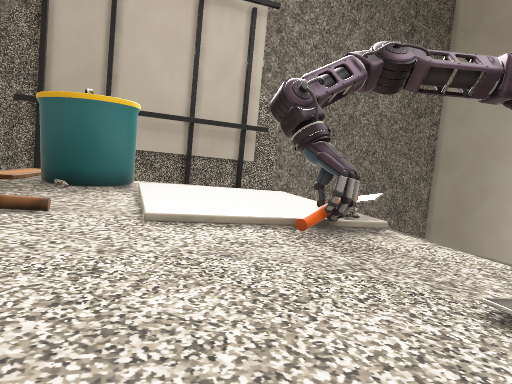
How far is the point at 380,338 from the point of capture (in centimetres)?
21.0

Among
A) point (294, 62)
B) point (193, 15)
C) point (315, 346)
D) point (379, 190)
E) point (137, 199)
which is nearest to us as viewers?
point (315, 346)

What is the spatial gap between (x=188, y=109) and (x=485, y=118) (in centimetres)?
213.8

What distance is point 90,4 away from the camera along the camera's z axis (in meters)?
2.064

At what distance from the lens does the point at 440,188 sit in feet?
9.714

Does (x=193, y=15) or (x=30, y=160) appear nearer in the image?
(x=30, y=160)

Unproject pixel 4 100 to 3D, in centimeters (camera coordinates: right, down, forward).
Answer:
(-139.7, -50.8, 199.1)

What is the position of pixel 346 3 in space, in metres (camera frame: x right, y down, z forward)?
(0.661, -1.376, 2.617)

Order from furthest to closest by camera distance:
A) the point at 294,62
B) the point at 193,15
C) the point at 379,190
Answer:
1. the point at 379,190
2. the point at 294,62
3. the point at 193,15

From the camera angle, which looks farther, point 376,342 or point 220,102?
point 220,102

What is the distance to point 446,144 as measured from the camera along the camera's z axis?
293.3 cm

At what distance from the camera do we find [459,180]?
2796 millimetres

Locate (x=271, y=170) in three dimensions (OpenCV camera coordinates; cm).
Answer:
(11.1, -15.3, 255.6)

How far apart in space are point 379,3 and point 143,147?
2.051 m

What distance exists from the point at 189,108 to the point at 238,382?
2277 millimetres

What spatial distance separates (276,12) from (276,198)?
201.9 cm

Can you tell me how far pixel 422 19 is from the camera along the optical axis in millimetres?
2848

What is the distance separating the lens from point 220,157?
2.405m

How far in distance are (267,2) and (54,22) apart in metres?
1.262

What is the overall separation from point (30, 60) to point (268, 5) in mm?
1450

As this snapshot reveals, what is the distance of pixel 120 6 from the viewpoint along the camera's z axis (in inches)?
83.30

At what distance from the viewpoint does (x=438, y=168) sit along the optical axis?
2993 millimetres

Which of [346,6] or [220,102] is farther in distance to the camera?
[346,6]
